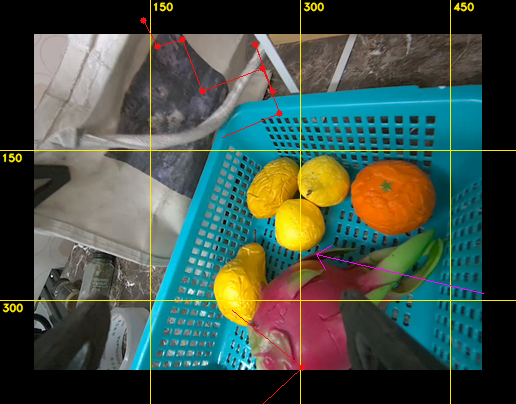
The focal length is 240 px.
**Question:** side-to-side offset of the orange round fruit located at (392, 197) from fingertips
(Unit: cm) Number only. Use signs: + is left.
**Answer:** -15.0

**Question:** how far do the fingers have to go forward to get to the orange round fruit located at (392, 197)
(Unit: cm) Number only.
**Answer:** 11.5

